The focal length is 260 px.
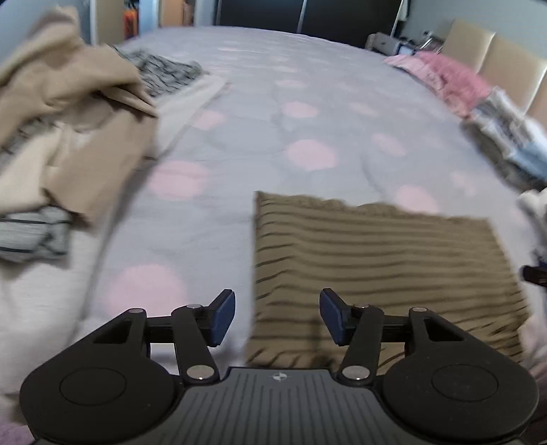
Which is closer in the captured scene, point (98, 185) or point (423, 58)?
point (98, 185)

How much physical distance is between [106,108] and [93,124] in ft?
0.104

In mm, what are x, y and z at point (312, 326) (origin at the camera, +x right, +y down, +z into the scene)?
(28, 74, 177)

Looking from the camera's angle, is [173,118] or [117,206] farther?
[173,118]

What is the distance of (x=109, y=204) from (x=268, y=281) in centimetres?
17.0

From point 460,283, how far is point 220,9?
2436 millimetres

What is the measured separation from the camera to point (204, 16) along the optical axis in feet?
5.465

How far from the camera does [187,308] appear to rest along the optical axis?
96 mm

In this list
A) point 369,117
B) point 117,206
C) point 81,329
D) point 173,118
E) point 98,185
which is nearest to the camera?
point 81,329

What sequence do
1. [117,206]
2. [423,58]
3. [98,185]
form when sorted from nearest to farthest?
[98,185], [117,206], [423,58]

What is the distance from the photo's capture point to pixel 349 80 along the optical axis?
696 millimetres

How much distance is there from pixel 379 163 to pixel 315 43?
3.375ft

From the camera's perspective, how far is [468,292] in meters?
0.222

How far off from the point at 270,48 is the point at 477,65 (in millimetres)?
1319

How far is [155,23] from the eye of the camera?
84.91 inches

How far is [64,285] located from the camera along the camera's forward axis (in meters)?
0.165

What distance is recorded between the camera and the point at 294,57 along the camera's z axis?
2.540 feet

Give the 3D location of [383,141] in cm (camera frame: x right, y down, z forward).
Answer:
(20.3, -15.2, 44.7)

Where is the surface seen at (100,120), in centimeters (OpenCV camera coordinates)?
(-20.2, -12.0, 24.4)

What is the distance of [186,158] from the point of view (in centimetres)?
31.9

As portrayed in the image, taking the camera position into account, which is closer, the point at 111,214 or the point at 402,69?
the point at 111,214

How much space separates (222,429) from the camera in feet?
0.132

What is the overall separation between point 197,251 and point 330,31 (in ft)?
8.125
